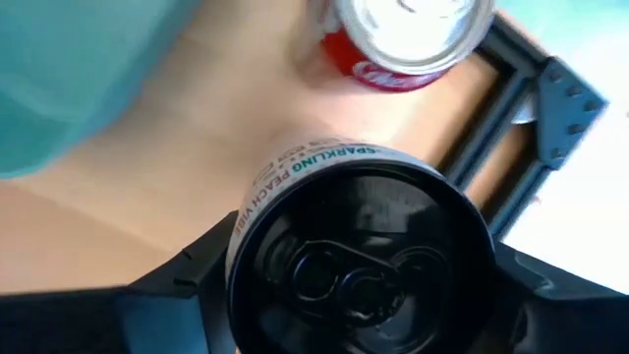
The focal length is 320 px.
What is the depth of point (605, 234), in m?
0.281
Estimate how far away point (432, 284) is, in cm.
7.1
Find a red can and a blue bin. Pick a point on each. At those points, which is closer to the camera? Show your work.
Red can: pixel (394, 40), depth: about 10.8 cm
Blue bin: pixel (84, 47), depth: about 19.8 cm
Depths: 10.8 < 19.8
Closer to the camera: red can
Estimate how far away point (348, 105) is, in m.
0.231
